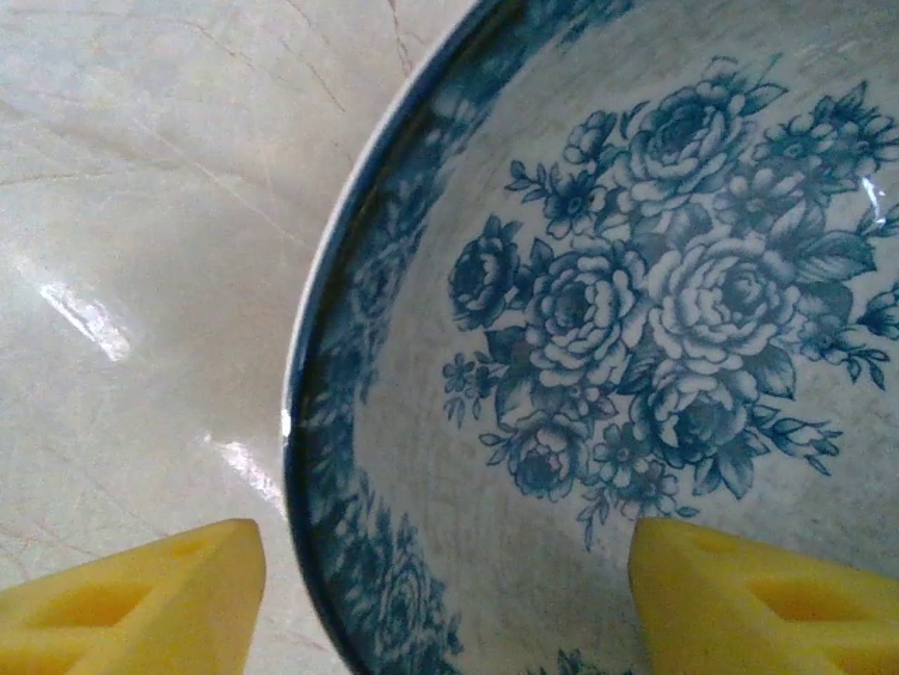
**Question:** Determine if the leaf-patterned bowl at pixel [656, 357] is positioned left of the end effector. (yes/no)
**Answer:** No.

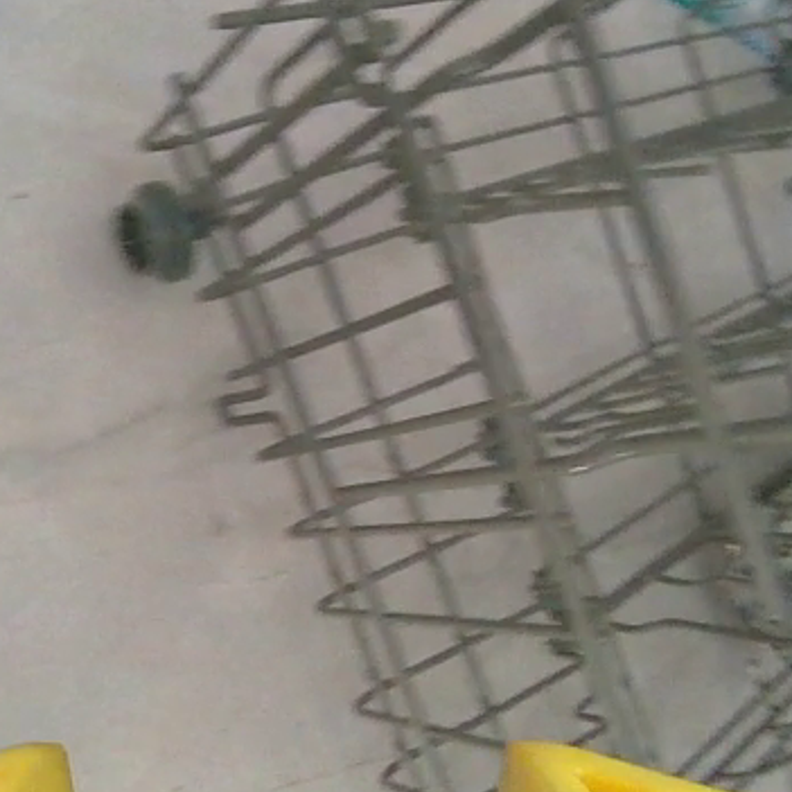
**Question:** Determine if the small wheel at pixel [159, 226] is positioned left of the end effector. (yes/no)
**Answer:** Yes.

